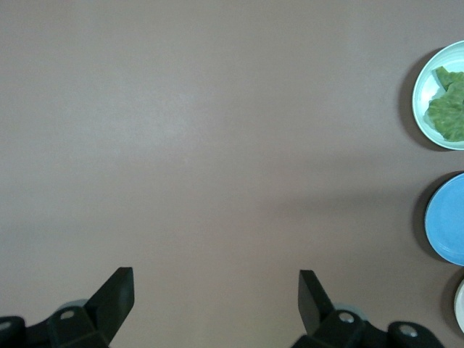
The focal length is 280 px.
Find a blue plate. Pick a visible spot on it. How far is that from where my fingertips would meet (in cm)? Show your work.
Where the fingertips would meet: pixel (216, 283), depth ≈ 16.4 cm
Blue plate: pixel (445, 209), depth ≈ 55.8 cm
Forward = object depth − fingertip depth = 55.8 − 16.4 = 39.4 cm
Right of the fingertips ≈ 43.4 cm
Down from the fingertips ≈ 0.3 cm
Straight-line distance = √(forward² + right² + down²) = √(39.4² + 43.4² + 0.3²) = 58.6 cm
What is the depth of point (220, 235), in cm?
59.2
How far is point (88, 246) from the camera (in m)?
0.606
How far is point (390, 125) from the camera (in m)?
0.549
